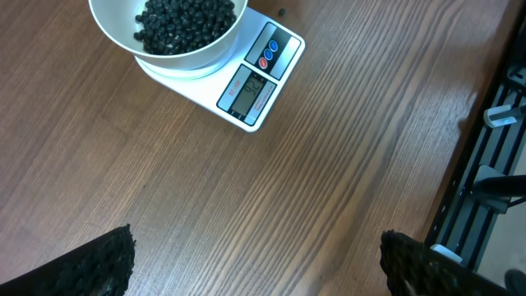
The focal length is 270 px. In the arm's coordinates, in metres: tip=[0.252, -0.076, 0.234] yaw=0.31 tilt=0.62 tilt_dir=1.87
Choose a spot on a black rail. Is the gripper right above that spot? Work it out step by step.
Black rail: at (493, 164)
Spot straight below the gripper: (261, 208)
Offset right in the picture ≈ 0.302 m
Offset up in the picture ≈ 0.057 m
Picture right, in the arm's axes = (cos(yaw), sin(yaw)) = (cos(0.31), sin(0.31)) = (0.952, 0.305)
Picture up, in the arm's axes = (-sin(yaw), cos(yaw)) = (-0.305, 0.952)
Move = offset right × picture right + offset up × picture up = 0.302 × (0.952, 0.305) + 0.057 × (-0.305, 0.952) = (0.270, 0.146) m
Goal = tip + move = (0.252, -0.076) + (0.270, 0.146) = (0.522, 0.070) m
Length of the move = √(0.270² + 0.146²) = 0.307 m
Lined up (within 0.02 m)? 0.307 ≥ 0.02, so no
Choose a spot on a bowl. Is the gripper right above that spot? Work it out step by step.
Bowl: at (115, 25)
Spot straight below the gripper: (261, 208)
Offset right in the picture ≈ -0.162 m
Offset up in the picture ≈ 0.199 m
Picture right, in the arm's axes = (cos(yaw), sin(yaw)) = (cos(0.31), sin(0.31)) = (0.952, 0.305)
Picture up, in the arm's axes = (-sin(yaw), cos(yaw)) = (-0.305, 0.952)
Move = offset right × picture right + offset up × picture up = -0.162 × (0.952, 0.305) + 0.199 × (-0.305, 0.952) = (-0.215, 0.140) m
Goal = tip + move = (0.252, -0.076) + (-0.215, 0.140) = (0.037, 0.064) m
Length of the move = √((-0.215)² + 0.140²) = 0.257 m
Lined up (within 0.02 m)? 0.257 ≥ 0.02, so no
